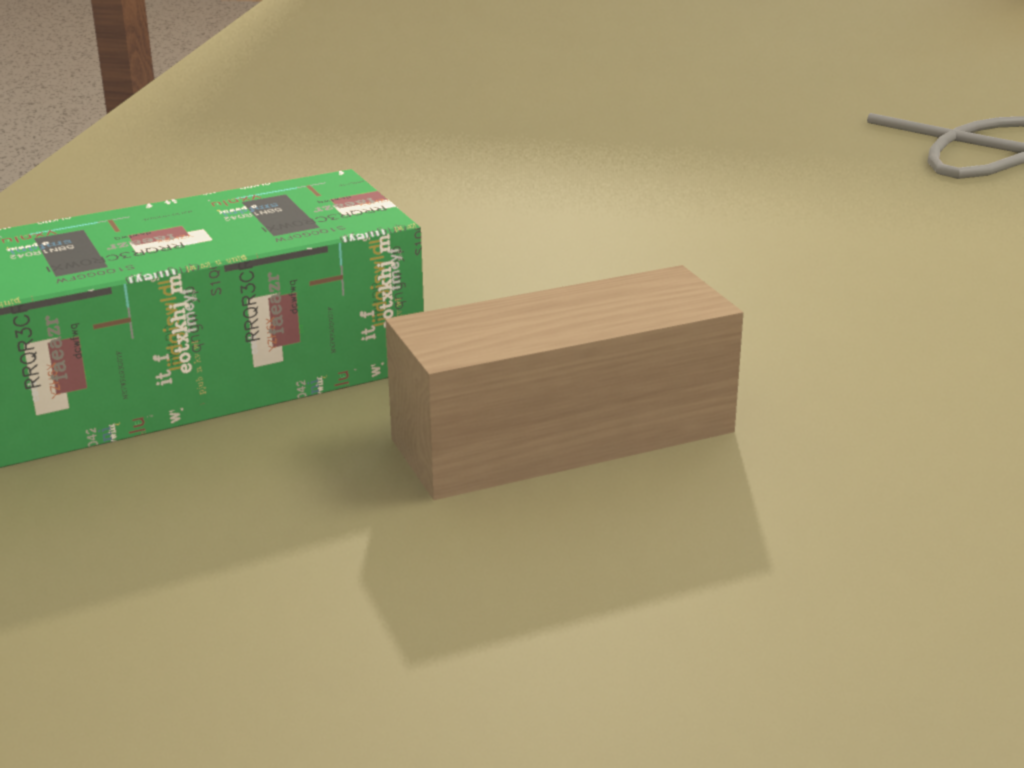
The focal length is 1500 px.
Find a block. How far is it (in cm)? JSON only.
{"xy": [561, 378], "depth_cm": 34.2}
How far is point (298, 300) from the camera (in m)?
0.373
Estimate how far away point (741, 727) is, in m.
0.274
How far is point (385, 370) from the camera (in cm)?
39.3
